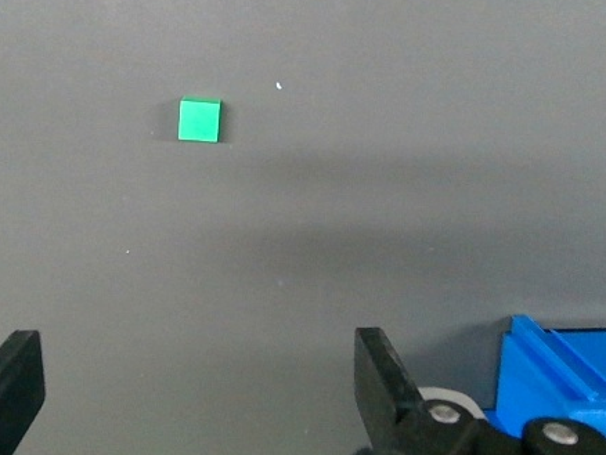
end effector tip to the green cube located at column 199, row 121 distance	341 mm
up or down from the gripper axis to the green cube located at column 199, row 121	up
